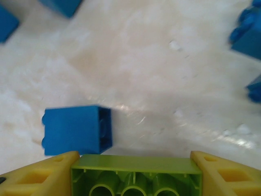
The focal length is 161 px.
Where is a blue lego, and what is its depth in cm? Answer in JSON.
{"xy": [77, 130], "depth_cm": 10.3}
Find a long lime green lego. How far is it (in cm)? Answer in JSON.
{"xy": [136, 175], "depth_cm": 7.7}
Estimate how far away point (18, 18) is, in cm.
15.9
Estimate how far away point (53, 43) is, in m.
0.150
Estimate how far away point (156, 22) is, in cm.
13.6
